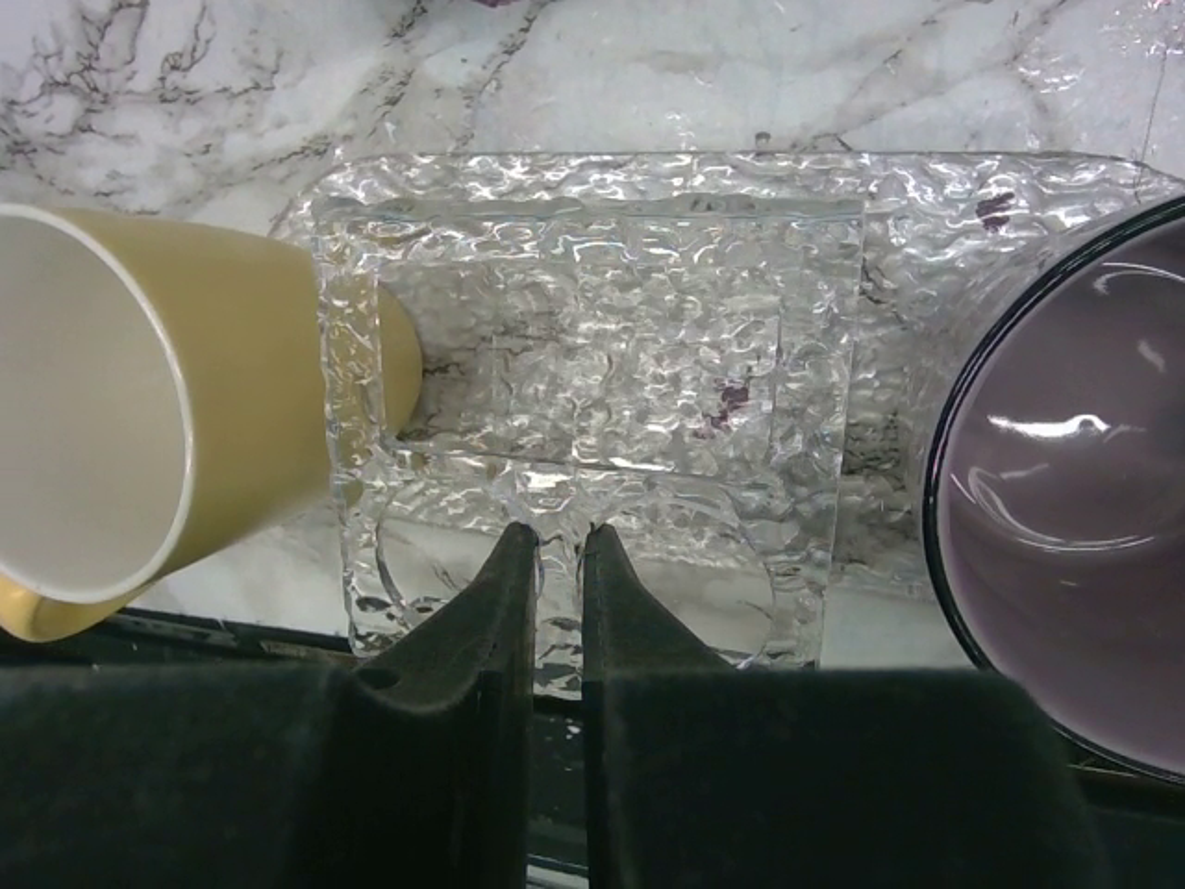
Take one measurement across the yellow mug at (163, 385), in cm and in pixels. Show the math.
True size ≈ 7.3 cm
Endpoints: (163, 221), (163, 575)
Apparent size = 575 - 221 = 354 px
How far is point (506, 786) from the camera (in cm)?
8.0
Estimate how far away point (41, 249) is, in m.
0.149
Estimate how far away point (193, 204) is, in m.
0.248
